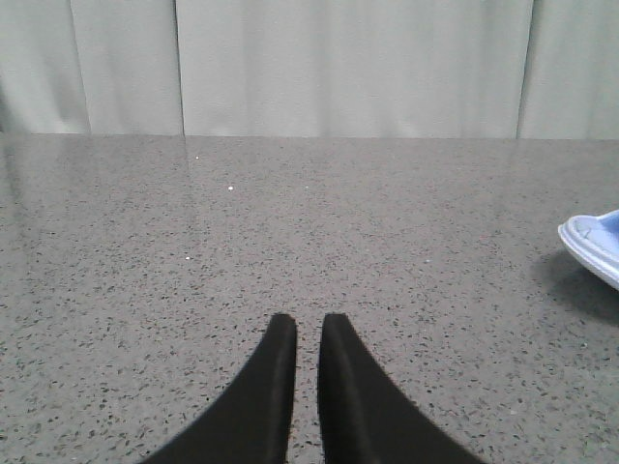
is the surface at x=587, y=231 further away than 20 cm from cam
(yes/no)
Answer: yes
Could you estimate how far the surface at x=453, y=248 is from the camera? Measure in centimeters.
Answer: Its depth is about 34.5 cm.
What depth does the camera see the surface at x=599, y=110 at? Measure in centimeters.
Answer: Looks like 62.5 cm.
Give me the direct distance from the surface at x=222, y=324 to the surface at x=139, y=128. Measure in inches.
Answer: Roughly 16.9 in.
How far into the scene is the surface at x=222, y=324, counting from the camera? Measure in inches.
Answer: Somewhere near 10.3 in.
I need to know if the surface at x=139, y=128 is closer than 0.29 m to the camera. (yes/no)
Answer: no
